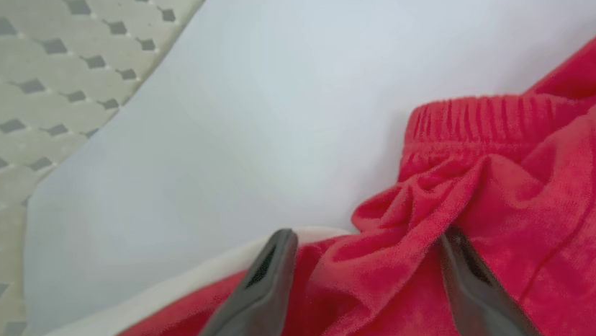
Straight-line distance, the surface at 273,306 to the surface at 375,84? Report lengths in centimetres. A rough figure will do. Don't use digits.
nine centimetres

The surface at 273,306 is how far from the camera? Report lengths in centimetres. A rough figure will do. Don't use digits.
eight centimetres

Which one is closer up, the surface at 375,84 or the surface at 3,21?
the surface at 3,21

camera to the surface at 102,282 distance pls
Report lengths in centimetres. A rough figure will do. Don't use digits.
fourteen centimetres

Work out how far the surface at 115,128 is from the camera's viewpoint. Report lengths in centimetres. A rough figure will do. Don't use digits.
fifteen centimetres

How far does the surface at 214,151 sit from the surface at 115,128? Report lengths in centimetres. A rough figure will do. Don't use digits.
four centimetres

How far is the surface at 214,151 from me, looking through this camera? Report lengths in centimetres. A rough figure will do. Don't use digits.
fifteen centimetres

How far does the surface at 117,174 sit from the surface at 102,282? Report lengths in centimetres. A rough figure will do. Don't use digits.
four centimetres

